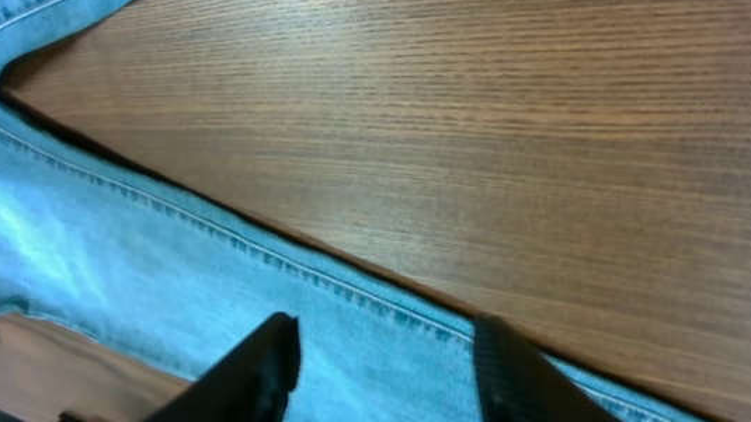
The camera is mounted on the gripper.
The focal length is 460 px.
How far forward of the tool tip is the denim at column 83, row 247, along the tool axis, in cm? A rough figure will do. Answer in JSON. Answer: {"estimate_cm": 24}
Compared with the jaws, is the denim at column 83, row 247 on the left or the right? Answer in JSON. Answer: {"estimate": "left"}
